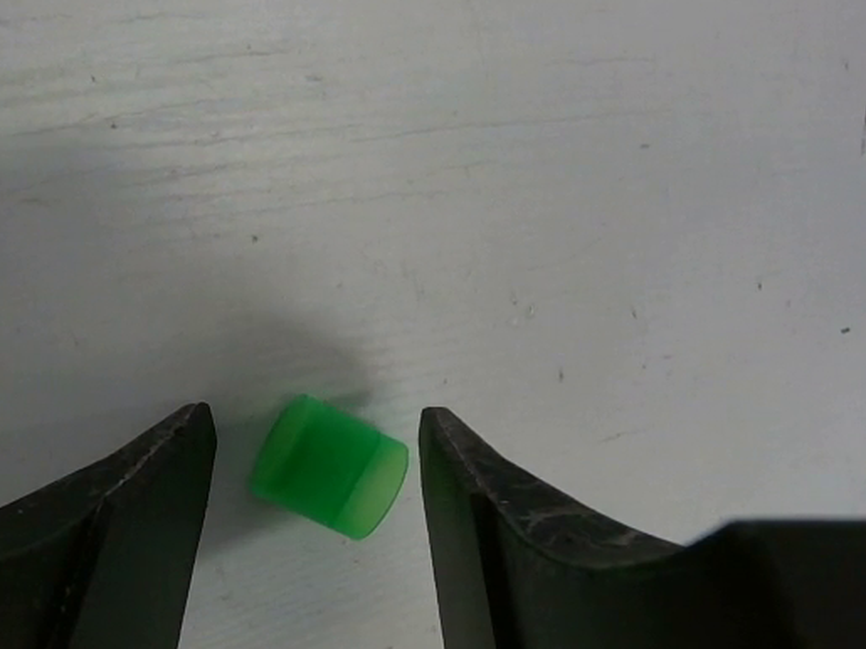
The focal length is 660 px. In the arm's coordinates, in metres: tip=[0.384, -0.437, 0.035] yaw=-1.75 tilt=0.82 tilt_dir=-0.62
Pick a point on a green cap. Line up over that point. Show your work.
Green cap: at (330, 468)
Going straight down, the gripper lands at: (311, 418)
Offset right in the image ≈ 0.004 m
Offset up in the image ≈ -0.011 m
Image right, in the arm's axes = (cos(yaw), sin(yaw)) = (cos(-1.75), sin(-1.75)) = (-0.178, -0.984)
Image up, in the arm's axes = (-sin(yaw), cos(yaw)) = (0.984, -0.178)
Move = offset right × image right + offset up × image up = 0.004 × (-0.178, -0.984) + (-0.011) × (0.984, -0.178) = (-0.012, -0.002) m
Target = tip + move = (0.384, -0.437) + (-0.012, -0.002) = (0.372, -0.439) m
Distance to move = √((-0.012)² + (-0.002)²) = 0.012 m
Lined up already (within 0.02 m)? 0.012 < 0.02, so yes
